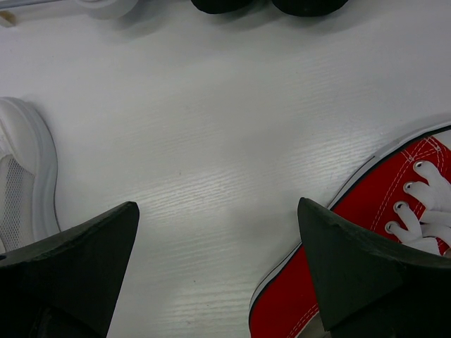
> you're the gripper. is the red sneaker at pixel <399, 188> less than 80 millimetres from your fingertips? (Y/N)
N.
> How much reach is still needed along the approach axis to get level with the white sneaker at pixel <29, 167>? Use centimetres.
10.1 centimetres.
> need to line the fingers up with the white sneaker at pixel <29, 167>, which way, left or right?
Easy: left.
